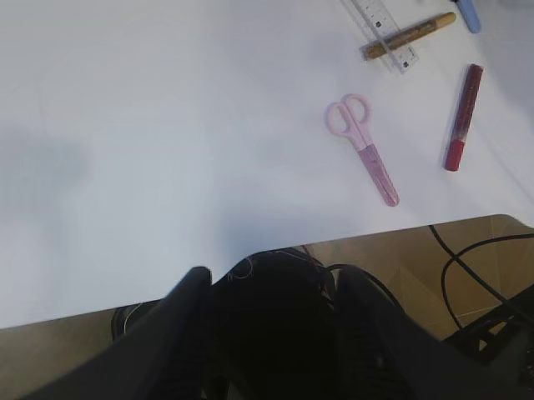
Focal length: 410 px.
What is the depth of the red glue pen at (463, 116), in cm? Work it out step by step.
Real size ≈ 12.9 cm
Edges: (450, 170), (477, 65)
Apparent size = √((477 − 450)² + (170 − 65)²) = 108 px
Distance = focal length × real size / apparent size = 410 × 12.9 / 108 = 49.0 cm
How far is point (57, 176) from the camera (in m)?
0.32
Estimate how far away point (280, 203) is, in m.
0.39
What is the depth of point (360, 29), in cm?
42.7
